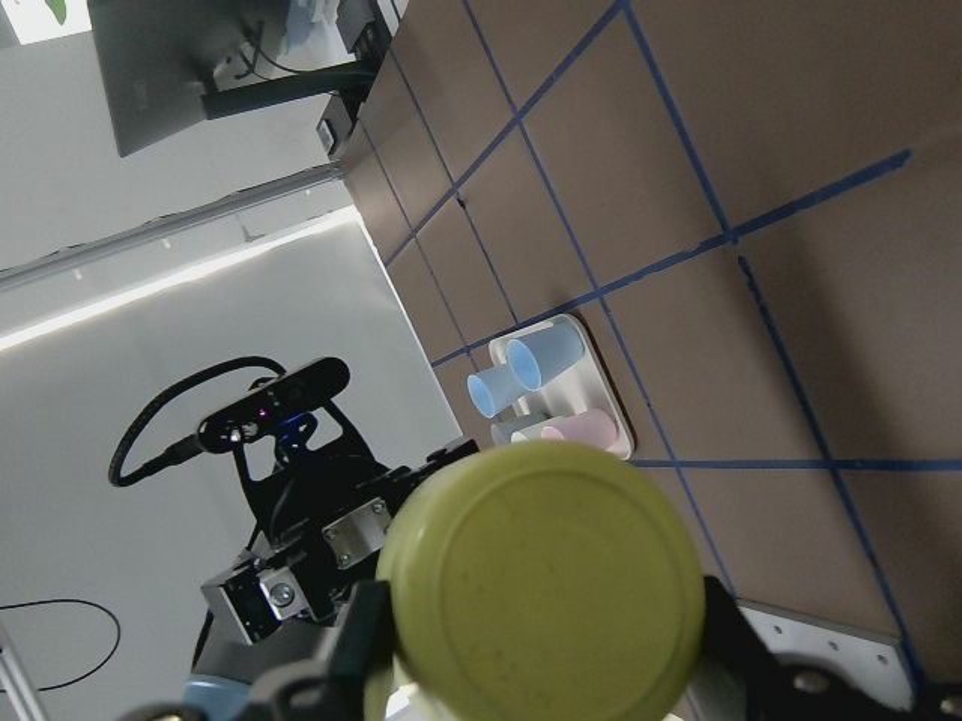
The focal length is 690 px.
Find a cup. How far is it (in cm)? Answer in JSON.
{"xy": [543, 353], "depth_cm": 91.9}
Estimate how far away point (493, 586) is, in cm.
12.2
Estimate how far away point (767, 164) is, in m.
0.583
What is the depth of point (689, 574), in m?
0.129
